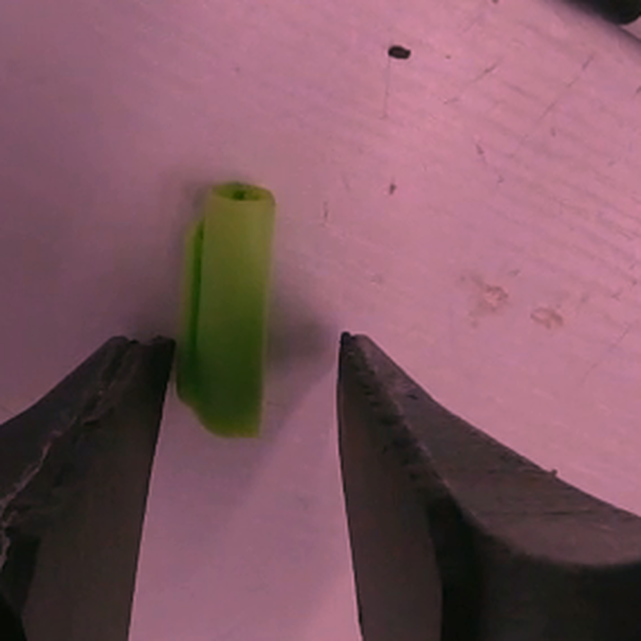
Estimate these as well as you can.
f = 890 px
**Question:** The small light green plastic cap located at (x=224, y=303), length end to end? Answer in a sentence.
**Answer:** A ruler laid along the small light green plastic cap located at (x=224, y=303) would read about 0.043 m.

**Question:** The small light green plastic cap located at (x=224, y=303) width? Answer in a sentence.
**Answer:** The physical width of the small light green plastic cap located at (x=224, y=303) comes out to 0.014 m.

